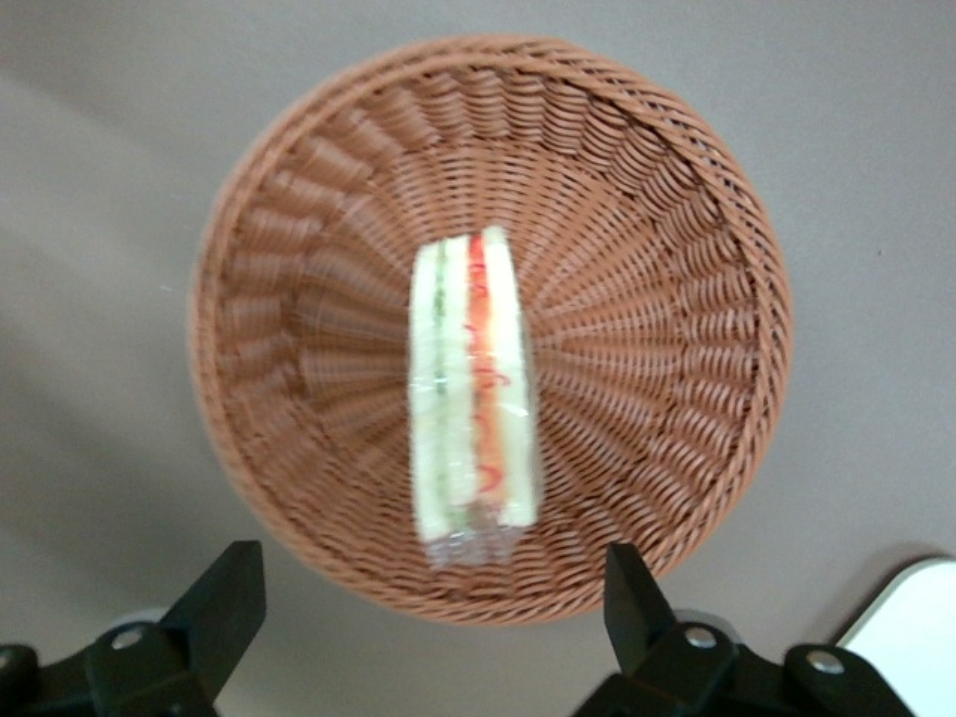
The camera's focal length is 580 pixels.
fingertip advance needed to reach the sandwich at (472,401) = 3.2 inches
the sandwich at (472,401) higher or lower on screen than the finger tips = higher
